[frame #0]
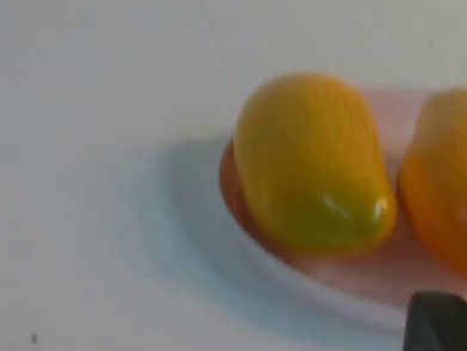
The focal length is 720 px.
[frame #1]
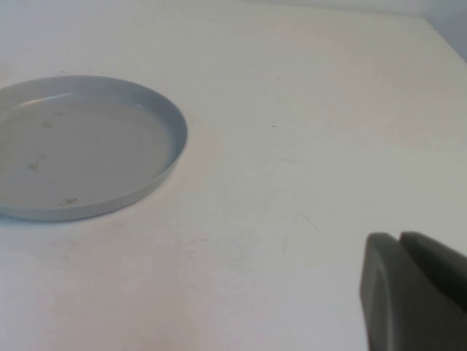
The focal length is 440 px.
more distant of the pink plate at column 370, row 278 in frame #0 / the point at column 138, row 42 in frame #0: point at column 138, row 42 in frame #0
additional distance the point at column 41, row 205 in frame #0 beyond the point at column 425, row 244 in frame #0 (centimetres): 5.5
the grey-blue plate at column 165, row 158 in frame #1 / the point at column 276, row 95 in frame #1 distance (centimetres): 16.8
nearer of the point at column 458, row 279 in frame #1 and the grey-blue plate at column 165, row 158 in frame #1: point at column 458, row 279 in frame #1
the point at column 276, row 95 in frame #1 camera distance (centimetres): 47.7
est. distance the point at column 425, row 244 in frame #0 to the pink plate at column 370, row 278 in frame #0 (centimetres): 2.6
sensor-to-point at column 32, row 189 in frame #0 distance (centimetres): 36.9
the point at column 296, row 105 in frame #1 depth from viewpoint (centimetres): 46.6
